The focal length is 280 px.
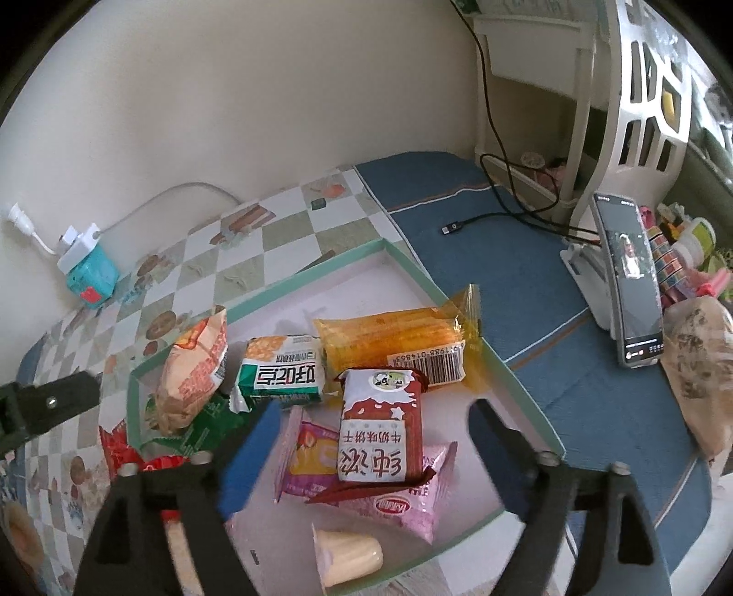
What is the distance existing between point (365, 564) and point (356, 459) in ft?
0.228

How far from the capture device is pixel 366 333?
0.177 m

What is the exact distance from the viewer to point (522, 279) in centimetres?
24.8

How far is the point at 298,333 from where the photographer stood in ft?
0.788

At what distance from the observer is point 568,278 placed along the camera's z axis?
9.53 inches

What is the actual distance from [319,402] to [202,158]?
40.2 centimetres

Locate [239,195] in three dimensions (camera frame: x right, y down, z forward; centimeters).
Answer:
(-21.7, -21.0, 39.4)

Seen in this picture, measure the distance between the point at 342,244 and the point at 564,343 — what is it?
0.246 meters

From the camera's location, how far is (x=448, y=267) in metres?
0.266

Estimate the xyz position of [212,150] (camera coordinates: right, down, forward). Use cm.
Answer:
(-24.0, -26.2, 31.6)

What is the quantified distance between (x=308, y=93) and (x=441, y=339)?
1.310 ft

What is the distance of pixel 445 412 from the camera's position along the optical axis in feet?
0.608

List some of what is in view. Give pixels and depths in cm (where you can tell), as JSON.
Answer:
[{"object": "teal plug adapter", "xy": [89, 274]}, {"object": "stand", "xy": [594, 289], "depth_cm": 22.3}, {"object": "orange wafer pack", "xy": [395, 340], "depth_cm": 17.1}, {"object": "shallow teal-rimmed tray", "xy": [418, 279], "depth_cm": 23.2}, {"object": "green-white pack", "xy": [280, 373], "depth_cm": 18.3}, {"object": "brown bag", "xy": [700, 366]}]

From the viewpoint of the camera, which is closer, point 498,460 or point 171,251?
point 498,460

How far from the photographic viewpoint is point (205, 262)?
326 millimetres

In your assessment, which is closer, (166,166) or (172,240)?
(166,166)

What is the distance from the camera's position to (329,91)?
31.3cm

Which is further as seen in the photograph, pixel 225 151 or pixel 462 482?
pixel 225 151
